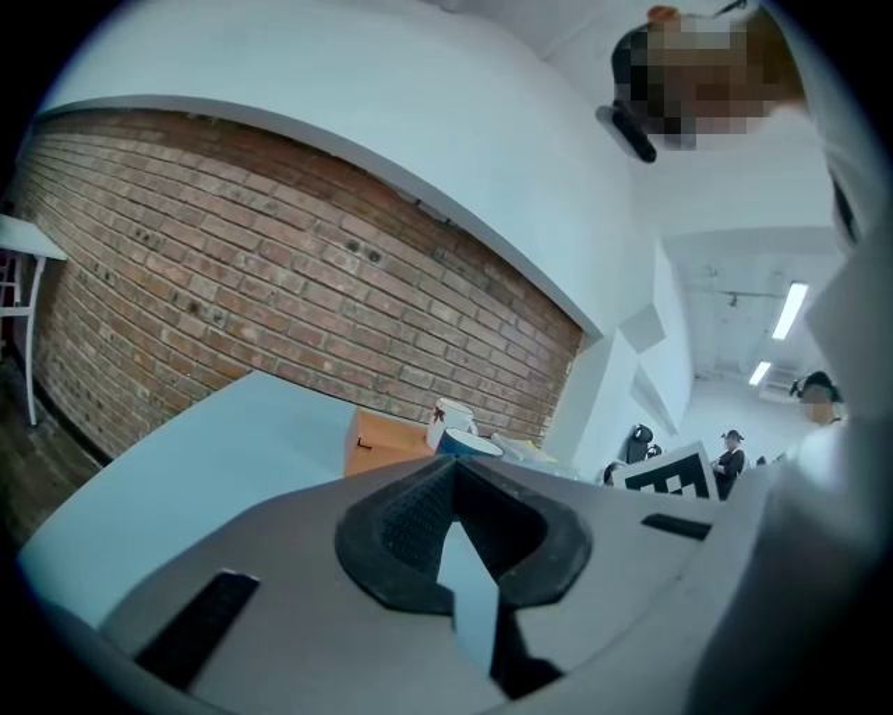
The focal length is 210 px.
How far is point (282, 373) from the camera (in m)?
0.51
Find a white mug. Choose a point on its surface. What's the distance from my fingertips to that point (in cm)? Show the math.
Where the fingertips would meet: pixel (463, 452), depth ≈ 11.0 cm
White mug: pixel (451, 414), depth ≈ 36.5 cm
Forward = object depth - fingertip depth = 36.5 - 11.0 = 25.5 cm
Right of the fingertips ≈ -0.3 cm
Down from the fingertips ≈ 5.0 cm
Straight-line distance = √(forward² + right² + down²) = √(25.5² + (-0.3)² + 5.0²) = 26.0 cm
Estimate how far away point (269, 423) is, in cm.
30.7
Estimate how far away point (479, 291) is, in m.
0.74
